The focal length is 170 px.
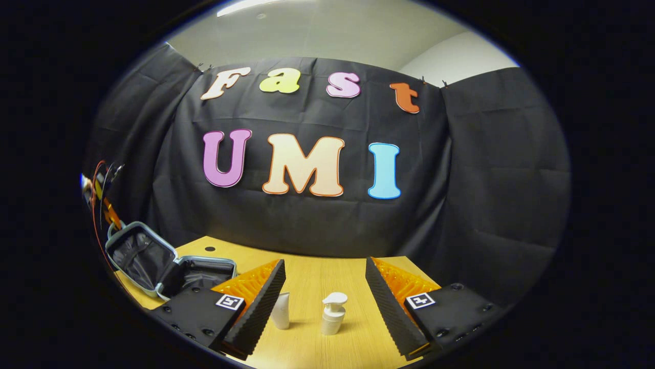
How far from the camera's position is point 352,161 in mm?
764

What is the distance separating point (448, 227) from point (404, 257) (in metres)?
0.322

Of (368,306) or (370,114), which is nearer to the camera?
(368,306)

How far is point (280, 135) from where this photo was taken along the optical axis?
0.728m

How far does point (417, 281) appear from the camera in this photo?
0.292 feet

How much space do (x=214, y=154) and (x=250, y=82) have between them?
0.542 meters

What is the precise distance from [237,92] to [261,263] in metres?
1.038

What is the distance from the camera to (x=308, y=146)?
0.747m

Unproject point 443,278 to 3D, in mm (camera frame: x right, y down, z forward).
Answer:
(655, 574, 618)

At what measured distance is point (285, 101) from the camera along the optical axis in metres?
0.745

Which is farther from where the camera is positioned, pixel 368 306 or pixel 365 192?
pixel 365 192

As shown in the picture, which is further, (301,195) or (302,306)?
(301,195)

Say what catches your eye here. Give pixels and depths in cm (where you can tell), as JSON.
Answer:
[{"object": "white pump bottle", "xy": [333, 316]}, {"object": "light blue suitcase", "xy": [153, 259]}, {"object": "wooden table", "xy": [307, 271], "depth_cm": 61.2}, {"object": "white tube", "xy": [280, 310]}]

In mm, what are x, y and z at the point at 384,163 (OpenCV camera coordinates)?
(276, -140, 771)

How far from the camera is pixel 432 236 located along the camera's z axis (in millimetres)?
777

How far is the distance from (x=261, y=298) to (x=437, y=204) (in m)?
0.999

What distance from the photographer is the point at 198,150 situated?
0.647m

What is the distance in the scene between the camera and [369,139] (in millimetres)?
787
